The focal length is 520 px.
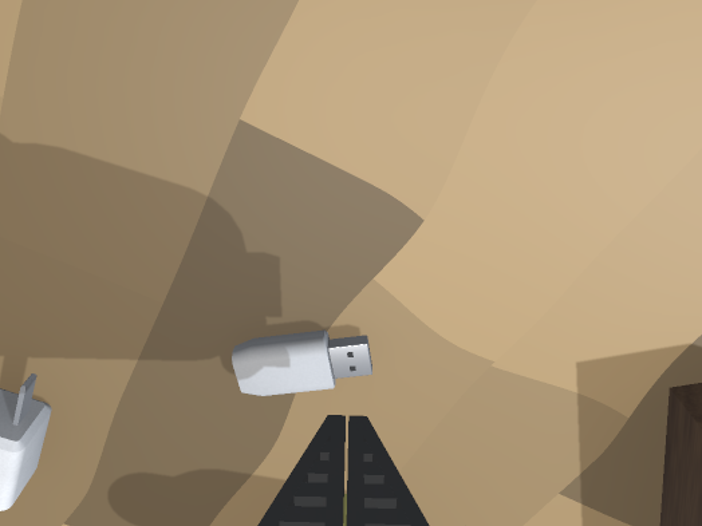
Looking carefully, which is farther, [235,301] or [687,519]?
[687,519]

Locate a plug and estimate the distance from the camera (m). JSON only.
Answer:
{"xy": [299, 362], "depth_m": 0.155}

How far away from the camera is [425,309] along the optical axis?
0.158 m

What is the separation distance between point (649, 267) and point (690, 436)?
2.28 inches

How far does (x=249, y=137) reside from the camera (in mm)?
134

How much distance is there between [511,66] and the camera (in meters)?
0.125

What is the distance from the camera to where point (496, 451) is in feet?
0.611

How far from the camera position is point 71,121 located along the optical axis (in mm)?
132

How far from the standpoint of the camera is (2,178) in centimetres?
13.9

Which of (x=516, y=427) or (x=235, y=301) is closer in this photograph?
(x=235, y=301)

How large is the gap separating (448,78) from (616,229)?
0.064 metres

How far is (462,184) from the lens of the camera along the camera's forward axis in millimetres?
139

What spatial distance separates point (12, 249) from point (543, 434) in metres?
0.178

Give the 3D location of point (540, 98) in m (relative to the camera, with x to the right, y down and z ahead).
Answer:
(0.047, -0.041, 0.129)

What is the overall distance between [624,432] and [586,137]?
0.354 feet

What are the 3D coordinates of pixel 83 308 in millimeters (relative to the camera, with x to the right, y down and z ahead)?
(-81, 14, 159)

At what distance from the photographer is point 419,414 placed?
0.584 feet
